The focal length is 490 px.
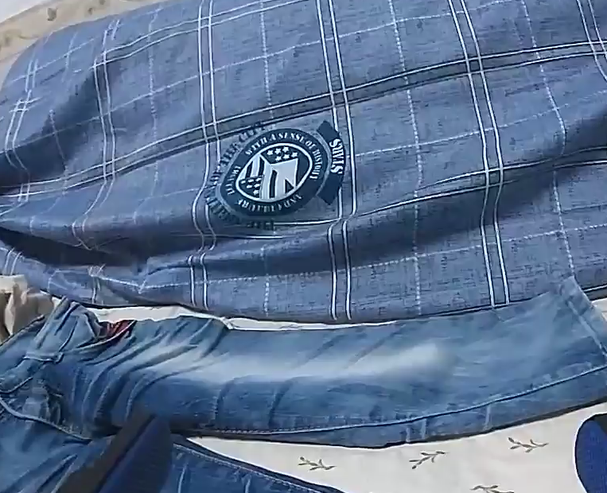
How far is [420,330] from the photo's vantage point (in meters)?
0.43

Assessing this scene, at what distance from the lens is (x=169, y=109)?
0.58 meters

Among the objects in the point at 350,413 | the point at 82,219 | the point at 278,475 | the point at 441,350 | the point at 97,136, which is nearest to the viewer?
the point at 278,475

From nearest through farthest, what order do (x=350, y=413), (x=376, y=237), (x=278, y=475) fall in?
(x=278, y=475) → (x=350, y=413) → (x=376, y=237)

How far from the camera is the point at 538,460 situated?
0.26 metres

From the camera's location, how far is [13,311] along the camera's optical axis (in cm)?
48.6

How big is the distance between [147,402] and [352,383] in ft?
0.50

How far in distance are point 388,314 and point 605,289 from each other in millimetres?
221

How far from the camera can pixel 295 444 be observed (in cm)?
32.2

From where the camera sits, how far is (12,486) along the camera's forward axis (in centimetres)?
27.0

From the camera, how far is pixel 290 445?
322mm

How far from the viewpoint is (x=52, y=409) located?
0.35 meters

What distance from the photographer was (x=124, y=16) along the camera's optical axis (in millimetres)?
646

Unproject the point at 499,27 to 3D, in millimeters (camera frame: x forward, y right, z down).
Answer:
(484, 215, -254)

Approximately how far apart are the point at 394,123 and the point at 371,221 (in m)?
0.12

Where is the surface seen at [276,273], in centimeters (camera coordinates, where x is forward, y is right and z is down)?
(51.6, -2.9, 2.9)

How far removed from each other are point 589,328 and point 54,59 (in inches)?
30.78

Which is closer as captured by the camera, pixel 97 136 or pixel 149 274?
pixel 149 274

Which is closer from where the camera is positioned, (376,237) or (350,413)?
(350,413)

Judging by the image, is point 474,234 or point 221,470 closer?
point 221,470

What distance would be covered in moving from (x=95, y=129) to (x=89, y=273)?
19.7 centimetres

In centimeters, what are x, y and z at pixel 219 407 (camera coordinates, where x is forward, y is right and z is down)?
(32.9, -6.1, 11.2)

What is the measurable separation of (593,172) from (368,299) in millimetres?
277
